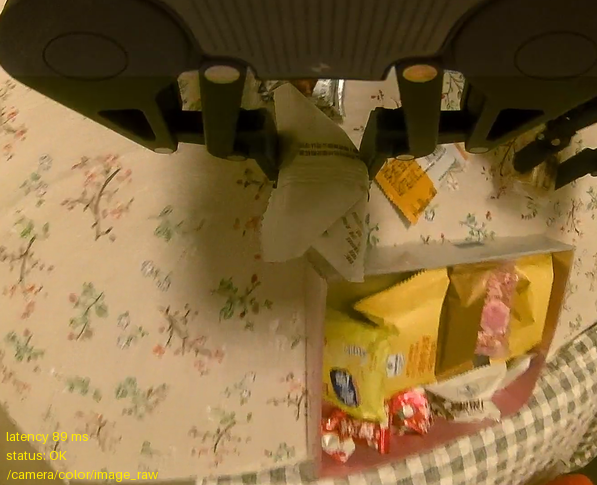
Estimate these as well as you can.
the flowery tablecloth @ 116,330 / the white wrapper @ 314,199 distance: 18.6 centimeters.
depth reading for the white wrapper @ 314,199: 12.1 centimeters.
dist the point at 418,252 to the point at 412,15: 19.5 centimeters.
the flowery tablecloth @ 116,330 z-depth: 21.4 centimeters.
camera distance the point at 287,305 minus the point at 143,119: 15.5 centimeters.
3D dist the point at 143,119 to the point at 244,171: 12.6 centimeters.
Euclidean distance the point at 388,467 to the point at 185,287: 25.8 centimeters.
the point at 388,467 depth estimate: 26.9 centimeters.
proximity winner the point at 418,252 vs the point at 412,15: The point at 412,15.
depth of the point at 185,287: 21.6 centimeters.
